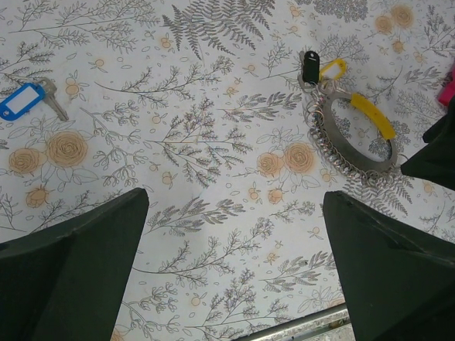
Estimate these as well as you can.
Input: Which side of the yellow strip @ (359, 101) is its far side from the gripper, right or left, as the camera sees it?
Output: right
Input: In a horizontally flipped copy of this photo, is the yellow strip to the right or left of the blue tag @ (20, 101)?
Output: left
Input: Should a planner that only sees the right half of the picture be able to grasp the blue tag @ (20, 101)?
Output: no
